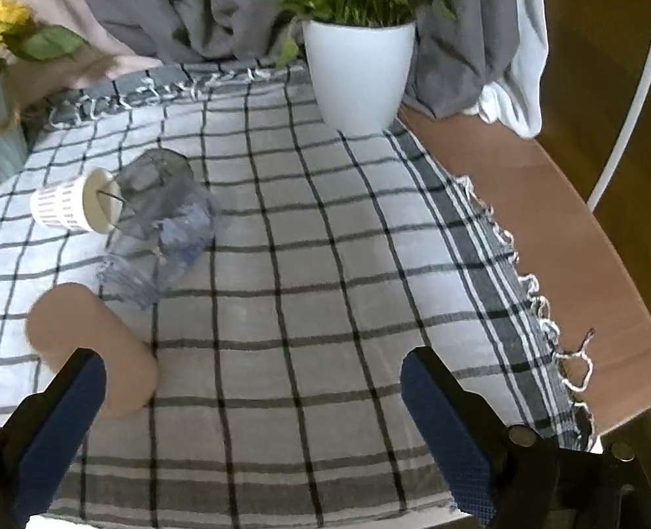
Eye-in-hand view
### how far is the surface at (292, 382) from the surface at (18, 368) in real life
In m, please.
~0.263 meters.

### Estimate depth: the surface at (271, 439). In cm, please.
~28.1 centimeters.

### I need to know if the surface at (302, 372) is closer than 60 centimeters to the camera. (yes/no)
Yes.

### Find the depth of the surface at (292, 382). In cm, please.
~31.1 centimeters.

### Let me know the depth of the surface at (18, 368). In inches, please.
~11.6 inches.

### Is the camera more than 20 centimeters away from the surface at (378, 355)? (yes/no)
Yes.

